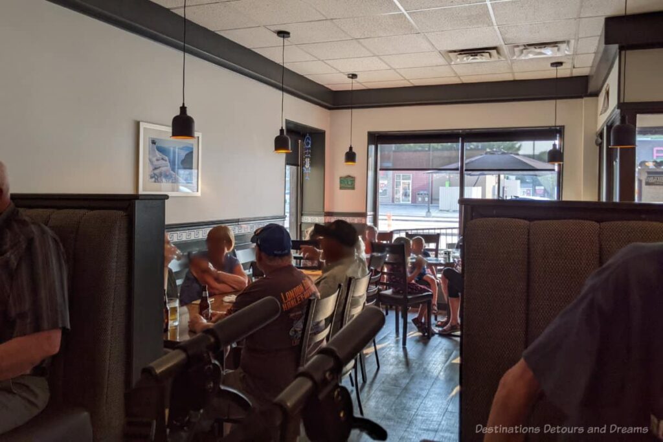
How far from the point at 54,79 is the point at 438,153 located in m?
6.00

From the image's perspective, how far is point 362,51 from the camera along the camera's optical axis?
625 cm

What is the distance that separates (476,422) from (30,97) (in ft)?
12.1

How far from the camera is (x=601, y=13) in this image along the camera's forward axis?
4832 mm

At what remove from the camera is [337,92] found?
8.77m

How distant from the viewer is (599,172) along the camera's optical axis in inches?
291

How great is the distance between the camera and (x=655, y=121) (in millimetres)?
5215

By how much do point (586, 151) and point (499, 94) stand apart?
1.49m

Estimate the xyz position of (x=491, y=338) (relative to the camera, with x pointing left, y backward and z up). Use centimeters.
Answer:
(-54, -177, -40)

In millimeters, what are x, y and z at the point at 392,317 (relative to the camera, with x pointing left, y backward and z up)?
(-804, -6977, -1281)

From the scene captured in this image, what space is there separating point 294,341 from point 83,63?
3.09m

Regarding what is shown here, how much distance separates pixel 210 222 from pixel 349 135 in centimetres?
368

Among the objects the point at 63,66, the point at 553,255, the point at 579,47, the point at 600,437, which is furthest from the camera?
the point at 579,47

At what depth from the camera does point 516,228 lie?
5.82 ft

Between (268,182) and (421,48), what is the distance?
8.53 ft

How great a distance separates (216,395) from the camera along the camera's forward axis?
3.20ft

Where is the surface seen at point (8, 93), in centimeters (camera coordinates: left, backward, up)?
(223, -362, 88)

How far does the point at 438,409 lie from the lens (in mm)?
3832

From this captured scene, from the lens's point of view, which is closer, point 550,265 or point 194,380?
point 194,380

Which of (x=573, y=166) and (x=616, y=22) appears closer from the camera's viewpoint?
(x=616, y=22)

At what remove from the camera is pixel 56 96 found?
13.1 ft

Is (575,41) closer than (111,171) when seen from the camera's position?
No

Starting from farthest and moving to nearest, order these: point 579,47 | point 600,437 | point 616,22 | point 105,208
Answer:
point 579,47 → point 616,22 → point 105,208 → point 600,437
